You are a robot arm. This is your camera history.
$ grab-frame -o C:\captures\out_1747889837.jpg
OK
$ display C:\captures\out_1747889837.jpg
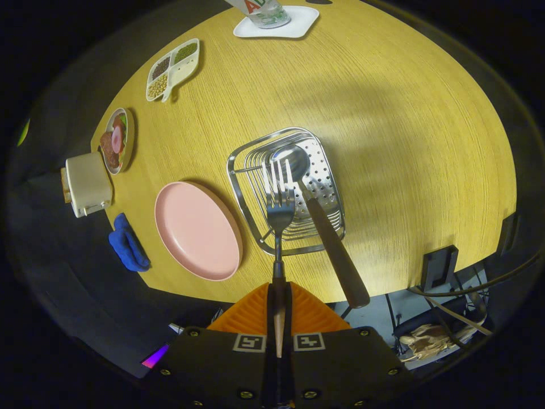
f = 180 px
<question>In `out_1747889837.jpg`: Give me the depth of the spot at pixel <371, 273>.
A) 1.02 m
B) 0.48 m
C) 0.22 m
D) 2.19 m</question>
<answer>C</answer>
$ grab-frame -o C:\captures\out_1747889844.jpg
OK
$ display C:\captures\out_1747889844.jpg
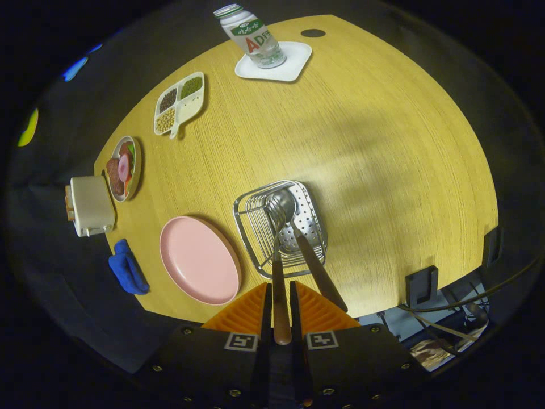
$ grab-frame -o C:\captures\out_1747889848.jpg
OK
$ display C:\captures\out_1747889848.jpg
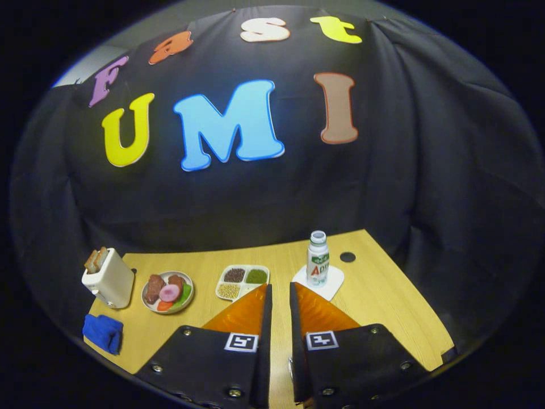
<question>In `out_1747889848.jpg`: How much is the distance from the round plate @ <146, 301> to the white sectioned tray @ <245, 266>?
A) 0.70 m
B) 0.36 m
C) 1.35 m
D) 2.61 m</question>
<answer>B</answer>
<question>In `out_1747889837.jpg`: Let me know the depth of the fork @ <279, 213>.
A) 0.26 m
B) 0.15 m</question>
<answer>B</answer>
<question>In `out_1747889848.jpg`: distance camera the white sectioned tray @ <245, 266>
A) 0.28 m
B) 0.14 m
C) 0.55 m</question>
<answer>C</answer>
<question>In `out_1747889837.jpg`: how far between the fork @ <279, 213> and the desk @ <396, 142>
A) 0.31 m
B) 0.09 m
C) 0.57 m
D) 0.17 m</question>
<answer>D</answer>
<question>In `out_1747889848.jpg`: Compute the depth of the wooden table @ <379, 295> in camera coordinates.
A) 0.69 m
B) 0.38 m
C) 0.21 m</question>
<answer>B</answer>
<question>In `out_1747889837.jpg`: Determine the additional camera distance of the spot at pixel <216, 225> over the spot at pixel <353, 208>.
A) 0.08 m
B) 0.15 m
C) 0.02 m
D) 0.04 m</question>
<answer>A</answer>
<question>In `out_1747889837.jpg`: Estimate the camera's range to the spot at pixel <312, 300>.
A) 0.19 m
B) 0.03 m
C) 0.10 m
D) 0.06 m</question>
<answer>C</answer>
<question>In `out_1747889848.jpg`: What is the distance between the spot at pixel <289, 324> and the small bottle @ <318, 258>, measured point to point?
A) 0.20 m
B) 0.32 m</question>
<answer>A</answer>
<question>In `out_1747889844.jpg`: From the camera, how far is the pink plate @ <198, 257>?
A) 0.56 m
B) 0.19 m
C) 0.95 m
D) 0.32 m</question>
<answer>D</answer>
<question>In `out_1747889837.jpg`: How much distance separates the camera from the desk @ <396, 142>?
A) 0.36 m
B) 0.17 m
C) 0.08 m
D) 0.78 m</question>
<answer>B</answer>
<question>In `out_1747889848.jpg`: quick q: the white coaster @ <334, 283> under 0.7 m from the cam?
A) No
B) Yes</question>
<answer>B</answer>
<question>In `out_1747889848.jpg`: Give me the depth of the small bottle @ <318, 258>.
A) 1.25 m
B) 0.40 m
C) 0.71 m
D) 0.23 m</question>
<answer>B</answer>
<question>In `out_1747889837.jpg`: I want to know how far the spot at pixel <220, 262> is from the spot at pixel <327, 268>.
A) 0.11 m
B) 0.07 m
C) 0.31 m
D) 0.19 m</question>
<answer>D</answer>
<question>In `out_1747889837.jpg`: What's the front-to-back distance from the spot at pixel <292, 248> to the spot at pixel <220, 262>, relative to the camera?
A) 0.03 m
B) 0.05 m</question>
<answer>B</answer>
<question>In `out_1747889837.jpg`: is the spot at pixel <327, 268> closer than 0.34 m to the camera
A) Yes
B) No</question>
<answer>A</answer>
